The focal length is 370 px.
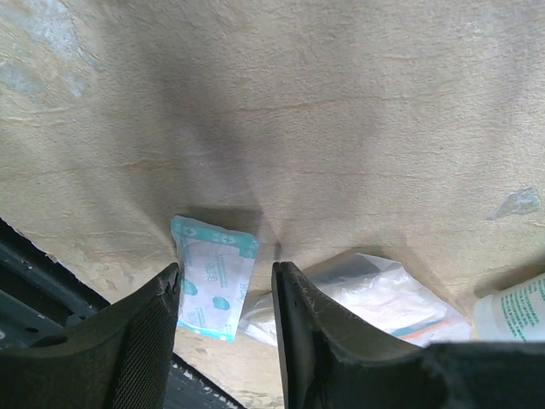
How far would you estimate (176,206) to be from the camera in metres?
0.13

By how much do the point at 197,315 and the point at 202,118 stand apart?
10.4 centimetres

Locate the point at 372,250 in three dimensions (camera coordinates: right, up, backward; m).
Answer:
(0.041, -0.019, -0.153)

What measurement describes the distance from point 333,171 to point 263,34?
0.05m

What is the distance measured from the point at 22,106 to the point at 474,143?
0.419 ft

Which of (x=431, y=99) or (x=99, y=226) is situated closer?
(x=431, y=99)

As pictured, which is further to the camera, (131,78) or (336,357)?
(131,78)

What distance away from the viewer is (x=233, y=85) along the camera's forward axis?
93mm

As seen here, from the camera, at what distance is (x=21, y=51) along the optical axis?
8.3 cm

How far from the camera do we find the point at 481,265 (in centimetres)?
16.7

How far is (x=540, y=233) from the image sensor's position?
0.495 feet

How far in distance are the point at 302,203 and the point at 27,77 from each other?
8.8 centimetres

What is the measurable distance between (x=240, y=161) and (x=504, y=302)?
0.14 metres

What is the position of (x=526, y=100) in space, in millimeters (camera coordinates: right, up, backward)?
(68, 28, -103)

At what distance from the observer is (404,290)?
0.504ft

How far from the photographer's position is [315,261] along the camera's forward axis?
6.20 inches

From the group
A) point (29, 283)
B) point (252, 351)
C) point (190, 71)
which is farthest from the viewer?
point (252, 351)

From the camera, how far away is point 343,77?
94 millimetres

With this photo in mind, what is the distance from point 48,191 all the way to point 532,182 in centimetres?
16.2

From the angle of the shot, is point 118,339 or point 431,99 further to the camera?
point 431,99

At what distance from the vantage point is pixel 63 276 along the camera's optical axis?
156mm

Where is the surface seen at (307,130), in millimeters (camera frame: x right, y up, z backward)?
(10, 21, -106)

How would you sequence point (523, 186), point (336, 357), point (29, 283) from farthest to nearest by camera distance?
1. point (29, 283)
2. point (523, 186)
3. point (336, 357)
